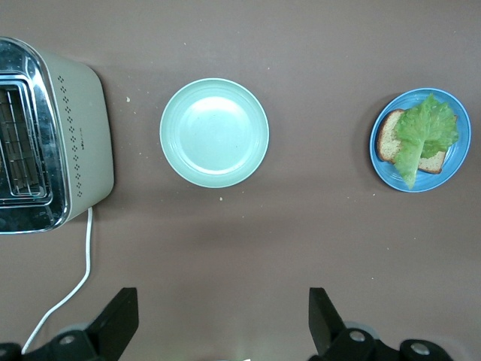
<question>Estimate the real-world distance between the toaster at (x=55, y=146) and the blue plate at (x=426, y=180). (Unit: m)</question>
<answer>Approximately 0.646 metres.</answer>
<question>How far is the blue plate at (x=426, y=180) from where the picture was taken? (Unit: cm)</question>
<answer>Maybe 58.2 centimetres.</answer>
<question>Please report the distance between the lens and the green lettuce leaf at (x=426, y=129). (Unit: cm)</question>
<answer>About 52.6 centimetres from the camera.</answer>
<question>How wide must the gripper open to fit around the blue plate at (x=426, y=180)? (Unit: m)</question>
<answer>Close to 0.200 metres.</answer>
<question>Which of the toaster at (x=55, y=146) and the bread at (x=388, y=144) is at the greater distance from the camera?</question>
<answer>The bread is more distant.</answer>
